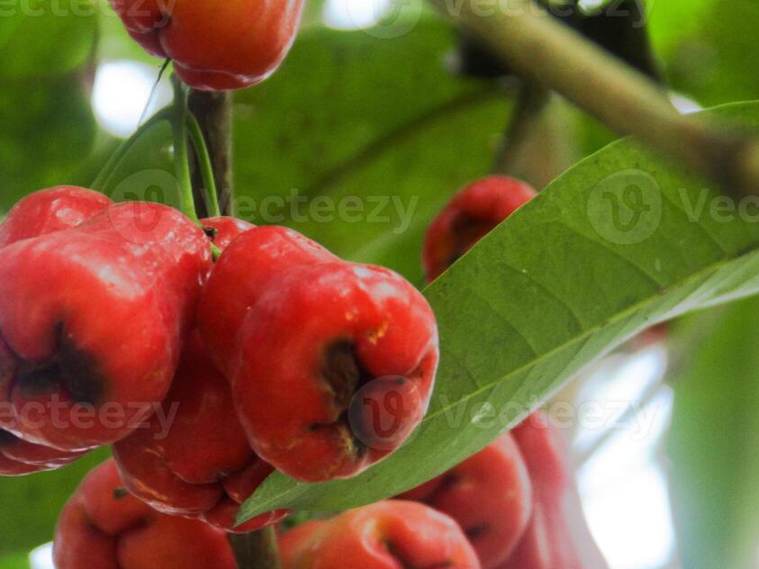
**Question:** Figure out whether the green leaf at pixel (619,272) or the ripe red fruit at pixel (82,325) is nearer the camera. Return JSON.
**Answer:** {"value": "ripe red fruit"}

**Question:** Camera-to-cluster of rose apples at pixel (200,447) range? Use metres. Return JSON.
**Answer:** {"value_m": 0.362}

